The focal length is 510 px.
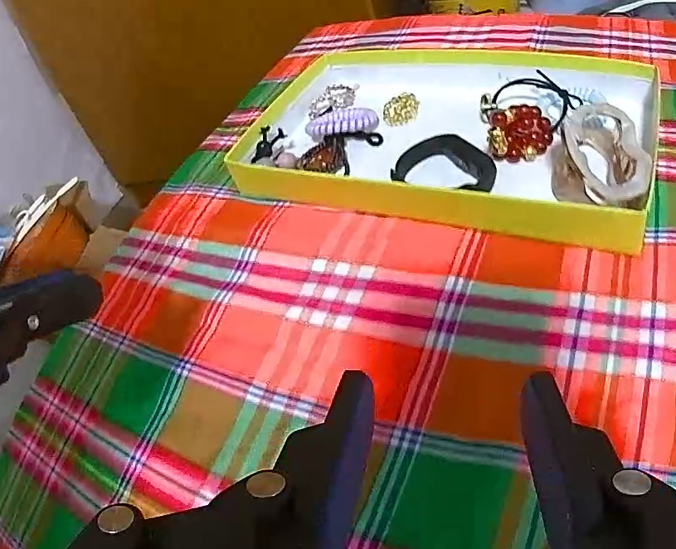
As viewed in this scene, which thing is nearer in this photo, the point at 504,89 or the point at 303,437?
the point at 303,437

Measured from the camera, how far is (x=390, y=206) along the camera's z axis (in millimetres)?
298

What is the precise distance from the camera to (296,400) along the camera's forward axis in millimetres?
250

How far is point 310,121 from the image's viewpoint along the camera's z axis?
15.17 inches

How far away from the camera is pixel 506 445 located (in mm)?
199

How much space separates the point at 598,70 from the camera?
304mm

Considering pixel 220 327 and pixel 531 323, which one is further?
pixel 220 327

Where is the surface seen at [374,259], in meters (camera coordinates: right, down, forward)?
(0.021, -0.008, 0.291)

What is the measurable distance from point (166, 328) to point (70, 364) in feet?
0.29

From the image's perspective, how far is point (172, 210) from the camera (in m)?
0.39

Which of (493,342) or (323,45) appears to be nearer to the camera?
(493,342)

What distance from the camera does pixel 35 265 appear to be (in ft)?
2.70

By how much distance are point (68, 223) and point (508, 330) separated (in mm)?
925

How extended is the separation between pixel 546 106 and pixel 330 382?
9.44 inches

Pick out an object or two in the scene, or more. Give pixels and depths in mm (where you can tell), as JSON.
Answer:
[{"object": "plaid tabletop", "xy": [532, 332], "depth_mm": 228}, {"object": "black band", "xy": [447, 159]}, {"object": "lilac coil tie", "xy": [342, 119]}]

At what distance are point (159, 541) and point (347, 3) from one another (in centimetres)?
86.8

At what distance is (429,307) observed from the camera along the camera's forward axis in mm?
258

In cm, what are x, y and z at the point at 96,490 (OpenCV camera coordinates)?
(-14.5, 12.2, 25.3)
